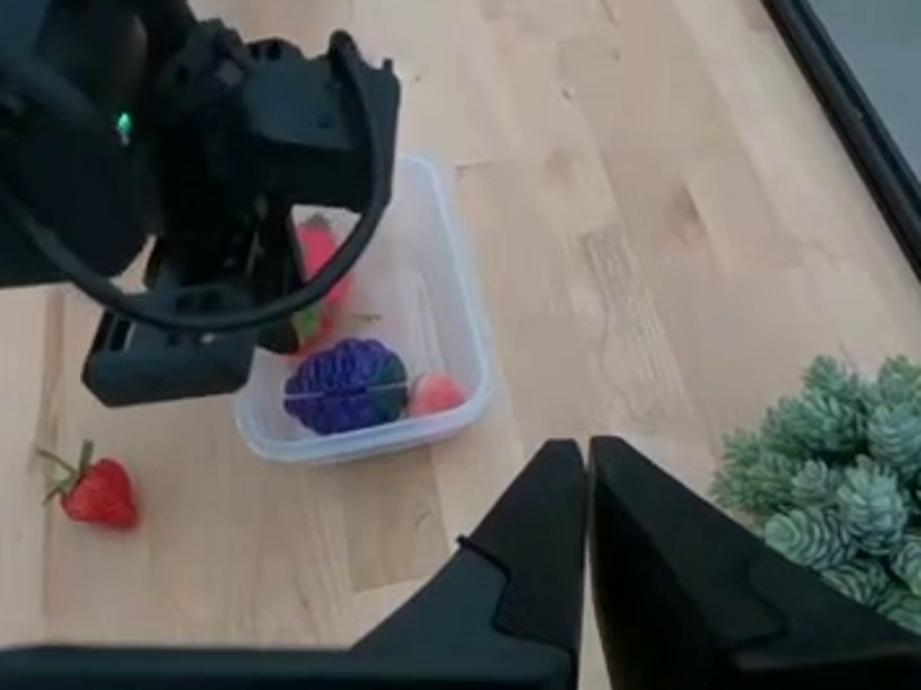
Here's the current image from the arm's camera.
(1) Left of the end effector or right of it, where's the small strawberry near x=94, y=488?
Solution: left
(2) Project the fingertip-to-small strawberry near x=94, y=488 vector onto the approach axis: how long is it? Answer in inches. Roughly is fine. Just the number.
Solution: 10
(3) how much up/down does the arm need to go, in the tool frame, to face the small strawberry near x=94, y=488 straight on
Answer in inches. Roughly is fine. Just the number. Positive means up.
Solution: -6
